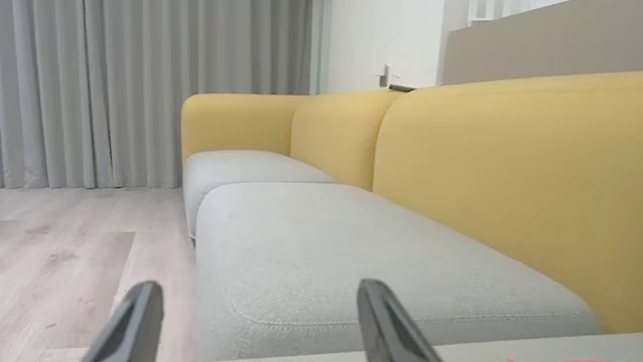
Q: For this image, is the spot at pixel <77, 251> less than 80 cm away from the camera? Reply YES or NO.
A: NO
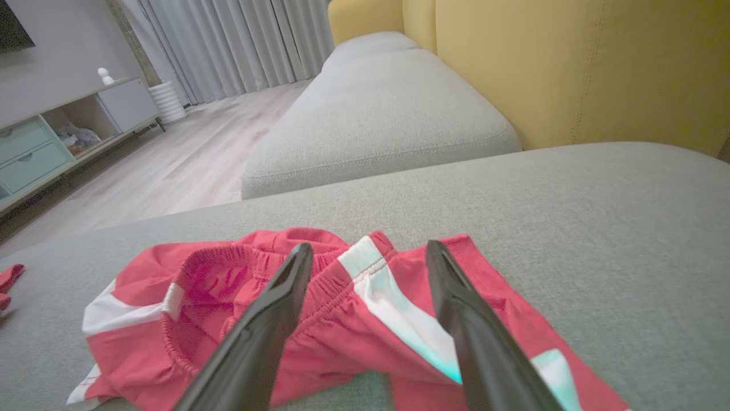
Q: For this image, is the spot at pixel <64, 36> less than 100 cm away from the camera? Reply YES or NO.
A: NO
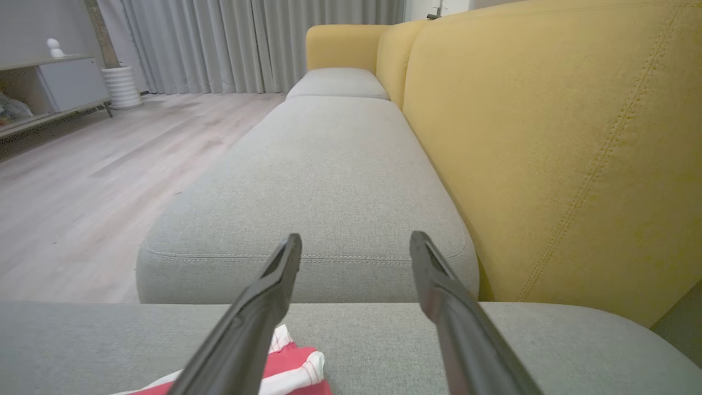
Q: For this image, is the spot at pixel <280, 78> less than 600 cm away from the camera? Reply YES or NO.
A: YES
